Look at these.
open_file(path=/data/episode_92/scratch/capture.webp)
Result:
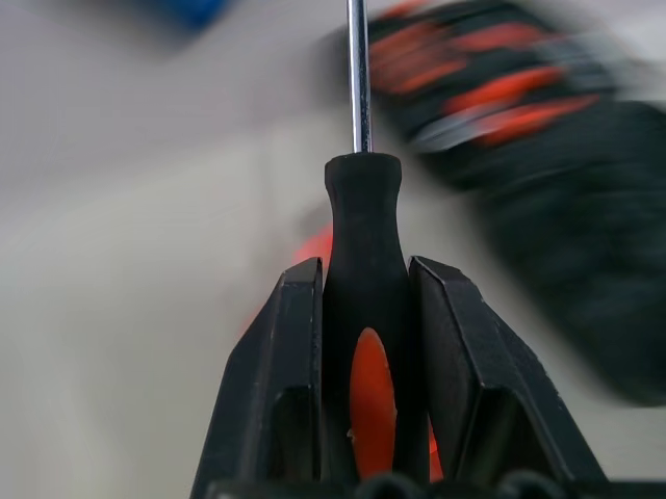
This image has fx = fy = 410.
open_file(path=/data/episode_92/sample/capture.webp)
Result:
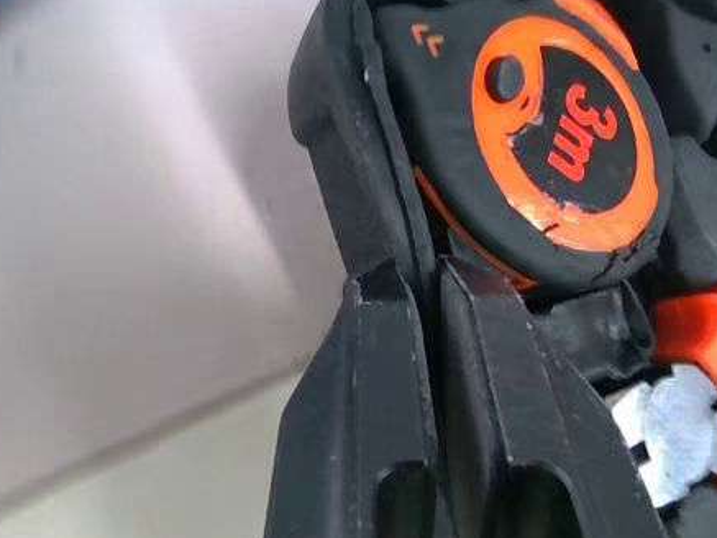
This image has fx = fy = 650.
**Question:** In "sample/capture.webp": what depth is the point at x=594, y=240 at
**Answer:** The depth is 10.9 cm.

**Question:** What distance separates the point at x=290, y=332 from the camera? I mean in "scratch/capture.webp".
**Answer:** That's 6.6 cm.

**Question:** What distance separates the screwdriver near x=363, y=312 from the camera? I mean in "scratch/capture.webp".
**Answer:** Its depth is about 8.1 cm.

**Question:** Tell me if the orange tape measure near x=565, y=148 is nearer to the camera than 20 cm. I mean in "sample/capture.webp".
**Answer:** Yes.

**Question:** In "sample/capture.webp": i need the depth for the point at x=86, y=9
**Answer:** Estimated at 16.4 cm.

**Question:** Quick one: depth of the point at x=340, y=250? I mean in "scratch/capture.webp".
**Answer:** Close to 9.1 cm.

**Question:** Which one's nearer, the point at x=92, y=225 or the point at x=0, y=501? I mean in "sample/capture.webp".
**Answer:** Looks like the point at x=0, y=501.

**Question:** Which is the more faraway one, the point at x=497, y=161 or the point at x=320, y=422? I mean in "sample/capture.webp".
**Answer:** The more distant is the point at x=497, y=161.

